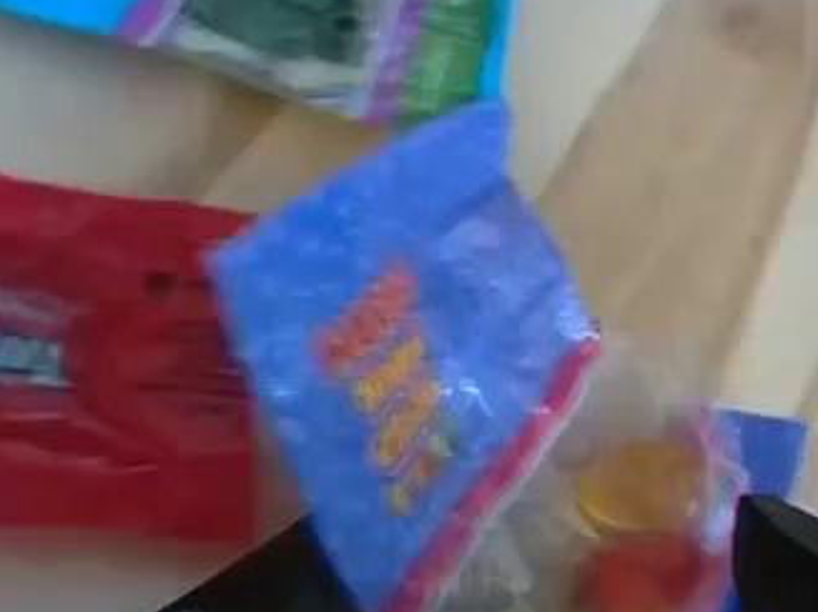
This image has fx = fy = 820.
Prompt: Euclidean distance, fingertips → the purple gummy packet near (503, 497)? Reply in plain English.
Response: The straight-line distance between the gripper tips and the purple gummy packet near (503, 497) is 1.4 cm.

